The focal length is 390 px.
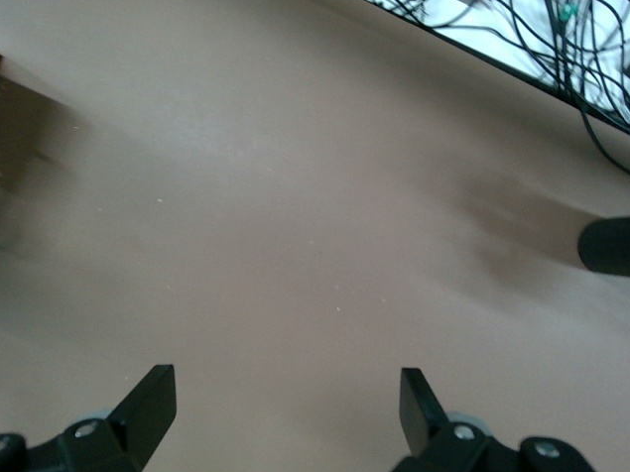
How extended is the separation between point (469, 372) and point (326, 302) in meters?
0.271

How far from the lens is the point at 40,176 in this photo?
0.646 m

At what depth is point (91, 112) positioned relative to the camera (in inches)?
25.45

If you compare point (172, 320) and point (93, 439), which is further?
point (172, 320)

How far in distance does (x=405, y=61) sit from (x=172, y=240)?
0.496 m

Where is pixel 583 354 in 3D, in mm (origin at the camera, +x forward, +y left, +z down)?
(646, -459, 203)

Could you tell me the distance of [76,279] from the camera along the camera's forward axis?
0.647m

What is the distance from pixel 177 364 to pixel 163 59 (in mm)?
516

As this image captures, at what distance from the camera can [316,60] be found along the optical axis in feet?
2.120

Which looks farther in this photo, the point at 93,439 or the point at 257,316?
the point at 257,316

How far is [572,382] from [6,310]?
3.188 feet

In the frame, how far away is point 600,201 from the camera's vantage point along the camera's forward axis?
0.646 metres

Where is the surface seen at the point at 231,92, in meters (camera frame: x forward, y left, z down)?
(0.646, 0.141, -0.242)

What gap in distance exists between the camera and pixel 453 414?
2.121 ft

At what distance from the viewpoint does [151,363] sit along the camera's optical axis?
0.647 metres

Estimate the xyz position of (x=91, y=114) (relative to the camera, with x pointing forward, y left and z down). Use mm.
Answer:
(646, 378, -206)

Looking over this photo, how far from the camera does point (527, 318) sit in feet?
2.120

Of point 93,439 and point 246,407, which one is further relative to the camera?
point 246,407

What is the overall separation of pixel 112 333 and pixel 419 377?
2.123 feet

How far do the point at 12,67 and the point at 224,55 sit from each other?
35.9cm

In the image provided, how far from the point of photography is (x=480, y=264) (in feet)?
2.120
